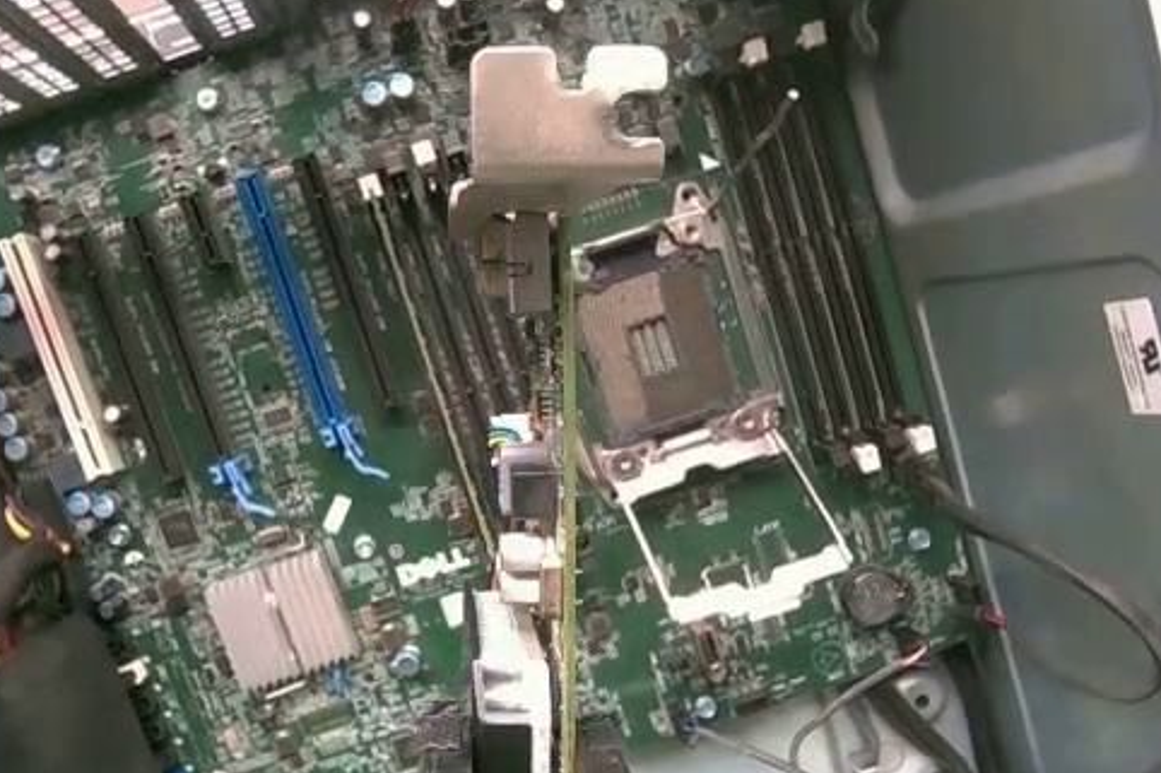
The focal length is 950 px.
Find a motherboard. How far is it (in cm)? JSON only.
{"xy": [270, 393], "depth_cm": 33.8}
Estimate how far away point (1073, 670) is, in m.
0.313
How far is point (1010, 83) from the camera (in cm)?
25.8
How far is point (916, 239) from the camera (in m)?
0.325
